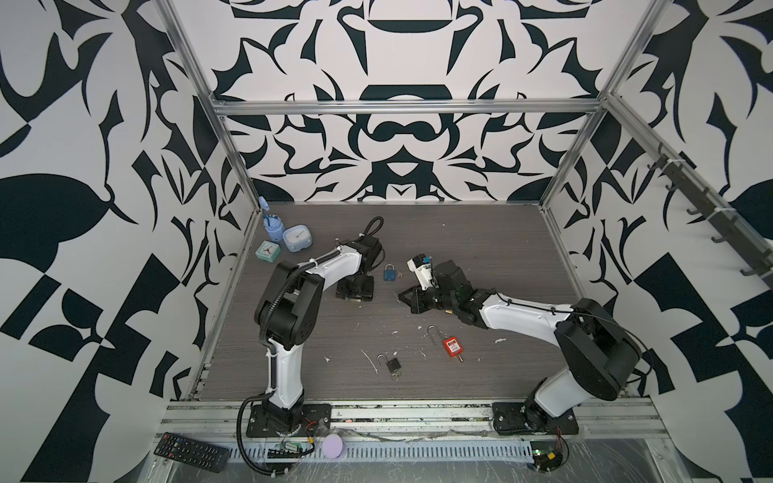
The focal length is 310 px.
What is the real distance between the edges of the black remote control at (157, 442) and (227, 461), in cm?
18.0
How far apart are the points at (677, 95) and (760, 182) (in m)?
0.284
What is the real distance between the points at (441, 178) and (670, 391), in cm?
89.4
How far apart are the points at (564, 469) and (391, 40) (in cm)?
114.4
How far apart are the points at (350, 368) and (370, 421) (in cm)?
13.9
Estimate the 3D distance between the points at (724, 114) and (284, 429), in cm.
114.5
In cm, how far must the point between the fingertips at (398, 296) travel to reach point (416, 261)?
12.9
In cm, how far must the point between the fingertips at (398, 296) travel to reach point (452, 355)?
22.2
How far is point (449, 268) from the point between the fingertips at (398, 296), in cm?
22.3
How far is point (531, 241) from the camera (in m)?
1.131
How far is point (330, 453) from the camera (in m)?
0.639
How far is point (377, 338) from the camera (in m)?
0.900
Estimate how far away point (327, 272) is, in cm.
59.6
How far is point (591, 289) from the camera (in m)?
1.042
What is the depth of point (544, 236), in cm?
118.5
